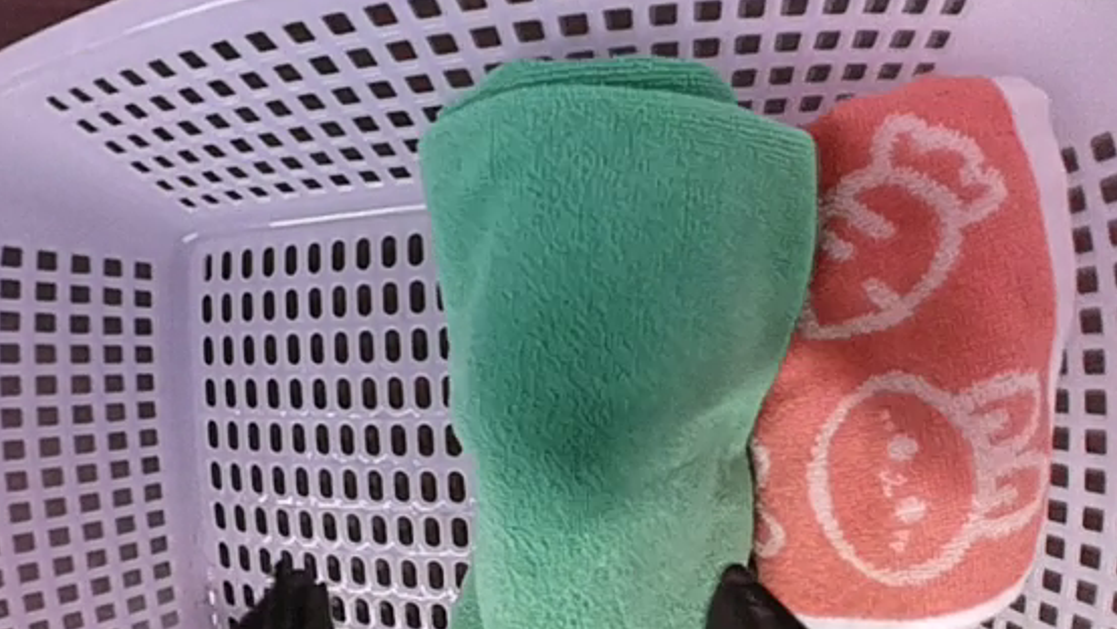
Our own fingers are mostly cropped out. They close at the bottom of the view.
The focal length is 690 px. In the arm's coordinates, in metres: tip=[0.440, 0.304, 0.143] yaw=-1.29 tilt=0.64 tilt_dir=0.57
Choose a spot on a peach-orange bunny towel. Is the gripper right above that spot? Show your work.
Peach-orange bunny towel: at (902, 450)
Where the gripper would land: (553, 550)
Error right in the image: about 0.077 m
Error up in the image: about 0.014 m
Image right, in the arm's axes = (cos(yaw), sin(yaw)) = (cos(-1.29), sin(-1.29)) = (0.277, -0.961)
Image up, in the arm's axes = (-sin(yaw), cos(yaw)) = (0.961, 0.277)
Move = error right * image right + error up * image up = 0.077 * (0.277, -0.961) + 0.014 * (0.961, 0.277) = (0.035, -0.070) m
Goal = tip + move = (0.440, 0.304) + (0.035, -0.070) = (0.475, 0.234) m
Length of the move = sqrt(0.035^2 + (-0.070)^2) = 0.078 m
Lined up (within 0.02 m)? 0.078 >= 0.02, so no
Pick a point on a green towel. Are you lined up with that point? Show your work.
Green towel: at (624, 218)
Where the gripper would land: (553, 550)
Error right in the image: about 0.016 m
Error up in the image: about 0.065 m
Image right, in the arm's axes = (cos(yaw), sin(yaw)) = (cos(-1.29), sin(-1.29)) = (0.277, -0.961)
Image up, in the arm's axes = (-sin(yaw), cos(yaw)) = (0.961, 0.277)
Move = error right * image right + error up * image up = 0.016 * (0.277, -0.961) + 0.065 * (0.961, 0.277) = (0.067, 0.003) m
Goal = tip + move = (0.440, 0.304) + (0.067, 0.003) = (0.507, 0.307) m
Length of the move = sqrt(0.067^2 + 0.003^2) = 0.067 m
Lined up (within 0.02 m)? 0.067 >= 0.02, so no
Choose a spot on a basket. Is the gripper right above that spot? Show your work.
Basket: at (176, 333)
Where the gripper would land: (553, 550)
Error right in the image: about -0.157 m
Error up in the image: about 0.050 m
Image right, in the arm's axes = (cos(yaw), sin(yaw)) = (cos(-1.29), sin(-1.29)) = (0.277, -0.961)
Image up, in the arm's axes = (-sin(yaw), cos(yaw)) = (0.961, 0.277)
Move = error right * image right + error up * image up = -0.157 * (0.277, -0.961) + 0.050 * (0.961, 0.277) = (0.005, 0.165) m
Goal = tip + move = (0.440, 0.304) + (0.005, 0.165) = (0.445, 0.469) m
Length of the move = sqrt(0.005^2 + 0.165^2) = 0.165 m
Lined up (within 0.02 m)? 0.165 >= 0.02, so no
